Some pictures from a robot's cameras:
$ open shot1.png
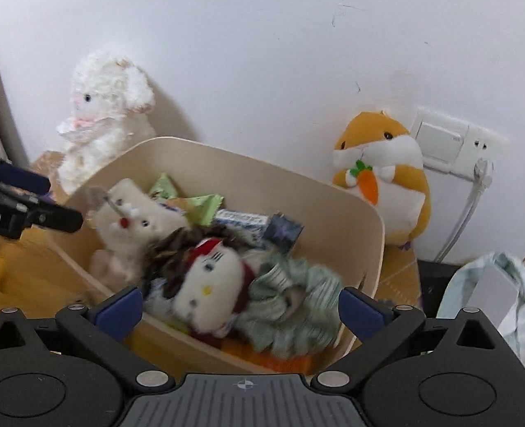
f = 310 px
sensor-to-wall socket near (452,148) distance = 0.331 metres
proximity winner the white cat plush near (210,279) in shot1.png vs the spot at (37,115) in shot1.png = The white cat plush near (210,279) in shot1.png
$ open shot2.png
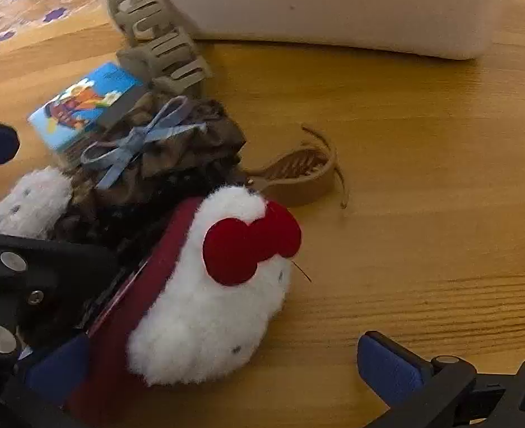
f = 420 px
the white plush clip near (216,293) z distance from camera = 0.129 metres
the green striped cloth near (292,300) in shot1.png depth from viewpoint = 0.217 metres
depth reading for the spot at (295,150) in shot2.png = 0.197 metres
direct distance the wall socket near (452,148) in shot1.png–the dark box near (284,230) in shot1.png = 0.273 metres
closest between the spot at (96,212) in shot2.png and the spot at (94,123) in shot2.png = The spot at (96,212) in shot2.png
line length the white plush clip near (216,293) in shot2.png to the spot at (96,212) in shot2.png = 0.052 metres
